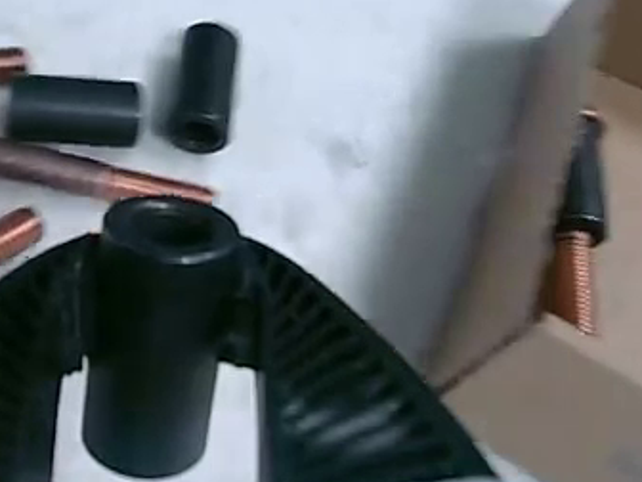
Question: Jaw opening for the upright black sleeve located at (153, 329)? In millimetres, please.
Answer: about 19 millimetres

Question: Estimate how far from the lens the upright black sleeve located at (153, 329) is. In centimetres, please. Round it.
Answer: about 12 centimetres

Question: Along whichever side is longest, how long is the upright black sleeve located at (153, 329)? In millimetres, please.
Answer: about 44 millimetres

